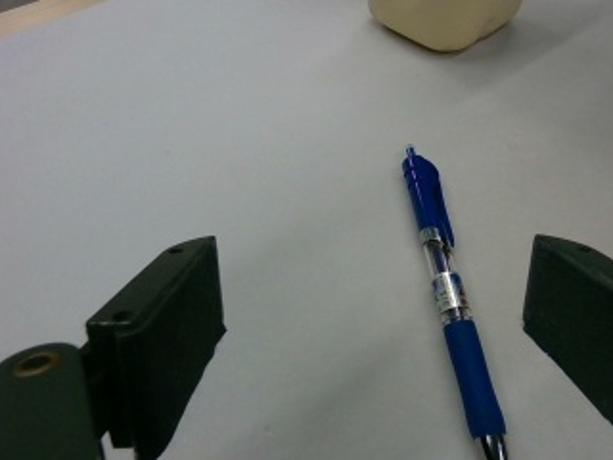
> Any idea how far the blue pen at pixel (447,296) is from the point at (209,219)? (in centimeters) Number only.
11.5
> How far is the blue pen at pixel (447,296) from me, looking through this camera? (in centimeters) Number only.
15.5
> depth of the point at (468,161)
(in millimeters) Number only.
209
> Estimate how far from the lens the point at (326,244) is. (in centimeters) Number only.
18.8
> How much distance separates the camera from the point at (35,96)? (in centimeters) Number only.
27.9
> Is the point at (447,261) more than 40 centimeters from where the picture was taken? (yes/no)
No
